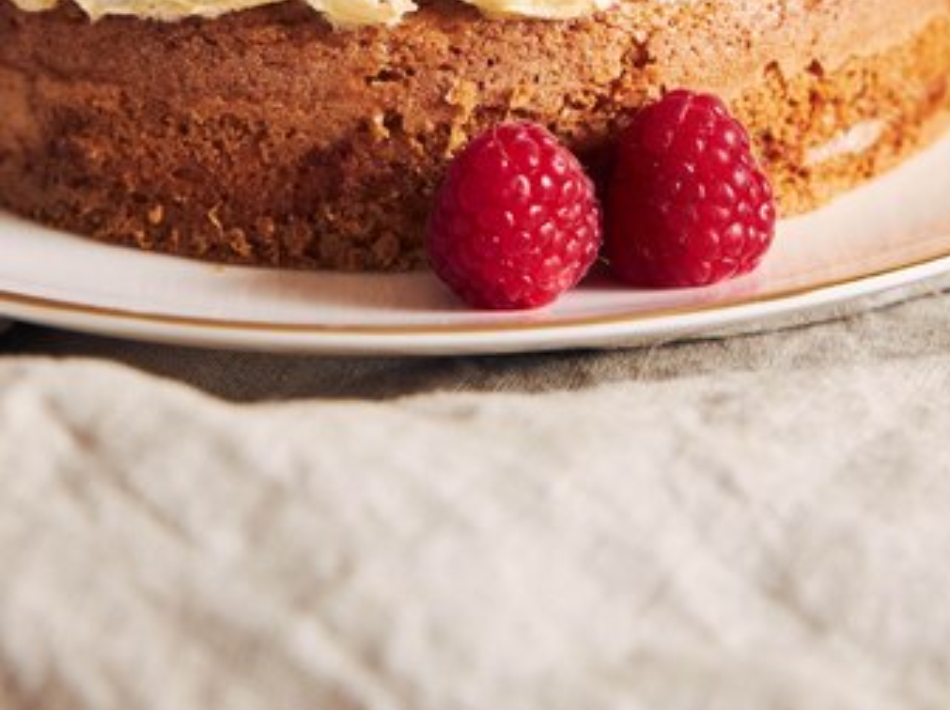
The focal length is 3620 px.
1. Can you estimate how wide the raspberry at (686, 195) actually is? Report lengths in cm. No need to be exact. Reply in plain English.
The true width of the raspberry at (686, 195) is 2 cm.
